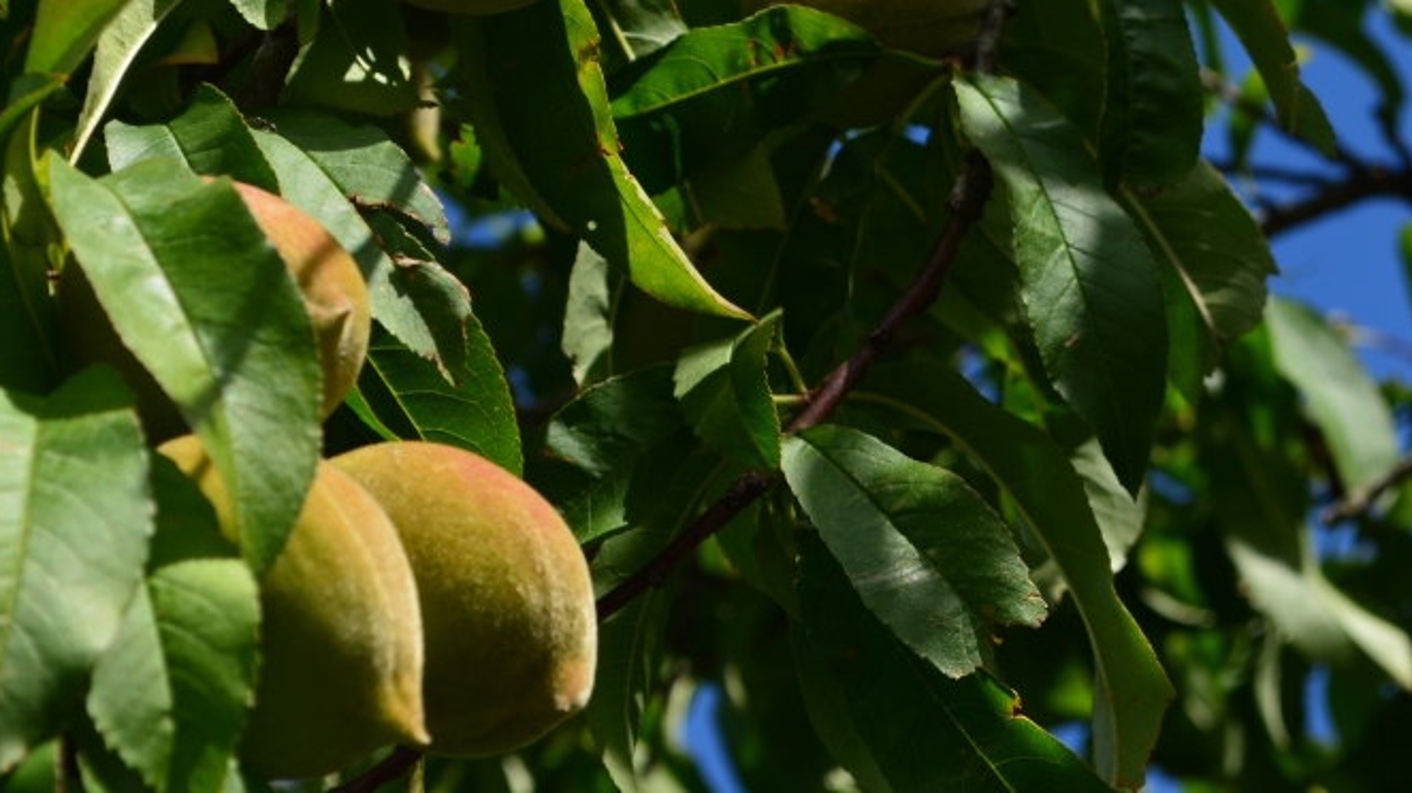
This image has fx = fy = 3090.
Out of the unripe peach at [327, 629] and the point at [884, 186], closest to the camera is the unripe peach at [327, 629].
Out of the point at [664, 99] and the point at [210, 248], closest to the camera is the point at [210, 248].
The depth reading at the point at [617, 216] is sixty-two centimetres.
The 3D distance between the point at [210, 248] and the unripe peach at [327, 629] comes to seven centimetres.
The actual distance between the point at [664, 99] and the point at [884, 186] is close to seven centimetres.
